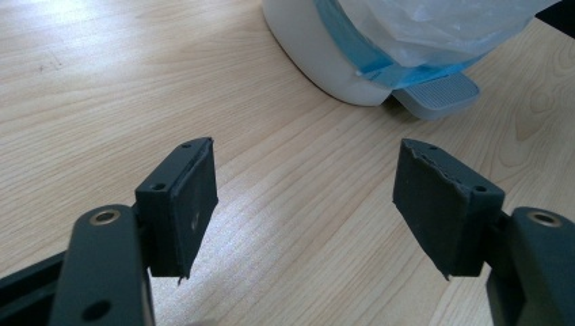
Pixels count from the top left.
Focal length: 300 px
Distance of point column 452, row 128 from the lens? Measure in cm. Tell me briefly. Answer: Close to 24.5 cm.
Distance of point column 338, row 78 from the lens? Measure in cm. Tell me briefly. Answer: Close to 21.8 cm.
Distance of point column 227, row 141 from the lens? Measure in cm. Tell me briefly. Answer: Close to 19.2 cm.
Distance of point column 202, row 23 from the lens? Measure in cm. Tell me briefly. Answer: Close to 25.6 cm.
Distance of point column 49, row 133 from the lens? Measure in cm. Tell me briefly. Answer: Close to 17.1 cm.
